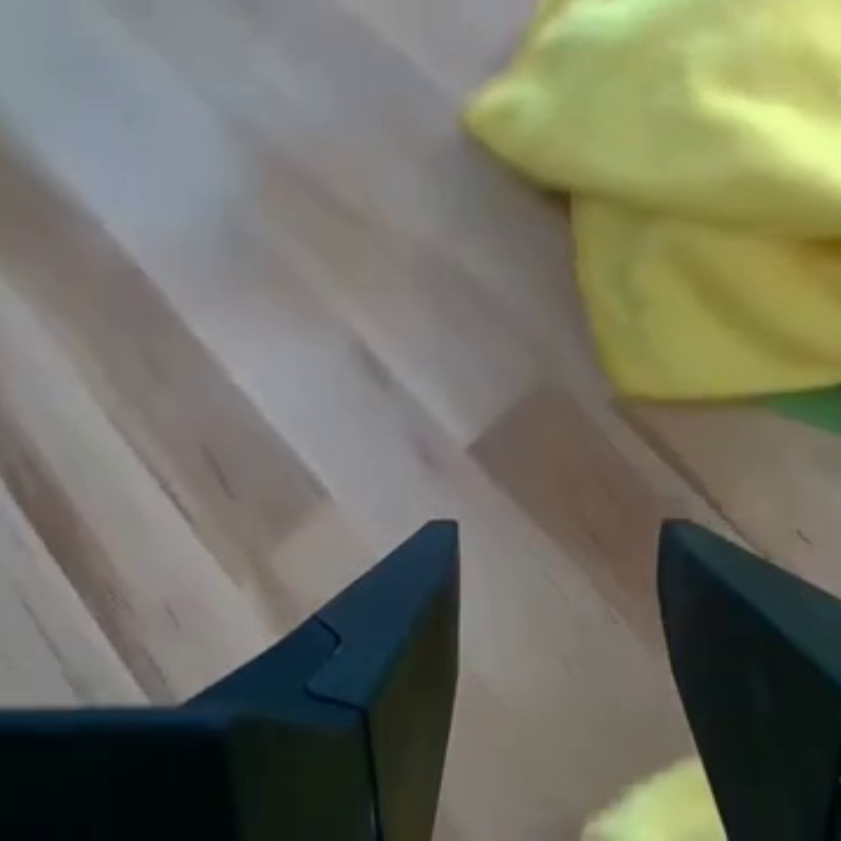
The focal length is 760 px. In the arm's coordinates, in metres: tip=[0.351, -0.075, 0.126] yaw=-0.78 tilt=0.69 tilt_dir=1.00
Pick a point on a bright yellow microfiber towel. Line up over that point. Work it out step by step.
Bright yellow microfiber towel: pixel (828, 160)
Going straight down, the gripper lands at: (608, 612)
Gap right in the image ~ 0.061 m
Gap up in the image ~ 0.103 m
Image right, in the arm's axes = (cos(yaw), sin(yaw)) = (cos(-0.78), sin(-0.78)) = (0.711, -0.703)
Image up, in the arm's axes = (-sin(yaw), cos(yaw)) = (0.703, 0.711)
Move = gap right * image right + gap up * image up = 0.061 * (0.711, -0.703) + 0.103 * (0.703, 0.711) = (0.116, 0.030) m
Goal = tip + move = (0.351, -0.075) + (0.116, 0.030) = (0.467, -0.045) m
Distance to move = sqrt(0.116**2 + 0.030**2) = 0.120 m
Lined up before the move (within 0.02 m)? 0.120 >= 0.02, so no
